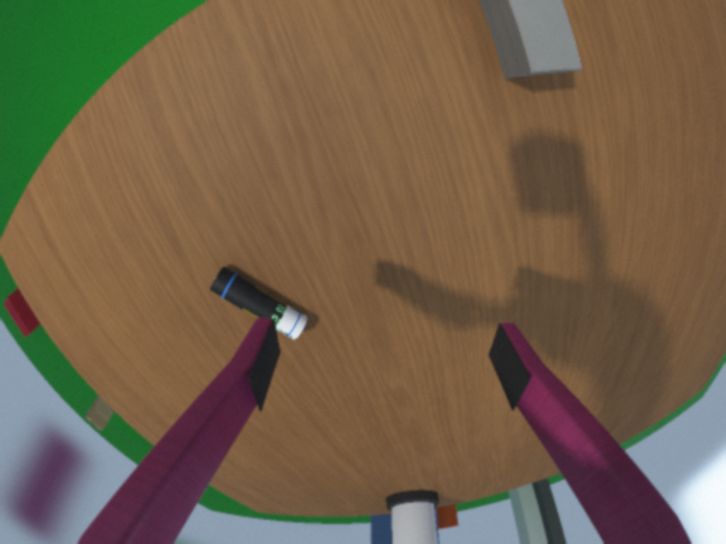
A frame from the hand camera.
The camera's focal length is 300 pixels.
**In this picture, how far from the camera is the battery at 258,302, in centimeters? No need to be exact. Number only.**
18

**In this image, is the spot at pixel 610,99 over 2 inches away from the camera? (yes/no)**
yes

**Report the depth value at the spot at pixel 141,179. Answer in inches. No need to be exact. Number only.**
6

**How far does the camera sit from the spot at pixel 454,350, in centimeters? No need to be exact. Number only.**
22

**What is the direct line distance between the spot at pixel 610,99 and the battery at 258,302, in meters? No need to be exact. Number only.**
0.26

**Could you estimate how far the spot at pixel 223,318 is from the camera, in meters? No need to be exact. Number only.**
0.20

